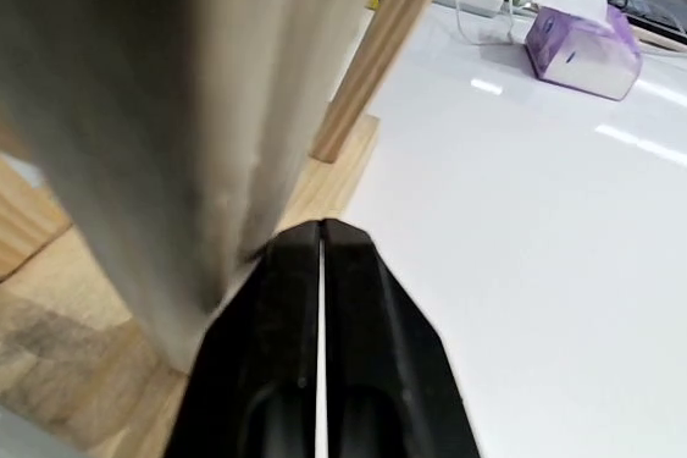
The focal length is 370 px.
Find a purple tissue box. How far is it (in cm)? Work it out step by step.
Location: (580, 54)
Edge pixels: (530, 30), (641, 60)
Size in the image = √((641 − 530)² + (60 − 30)²) = 115 px
True size ≈ 12.8 cm
Depth = focal length × true size ÷ size in the image = 370 × 12.8 ÷ 115 = 41.2 cm
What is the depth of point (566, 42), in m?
0.395
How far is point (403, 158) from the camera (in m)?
0.278
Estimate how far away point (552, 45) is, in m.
0.413
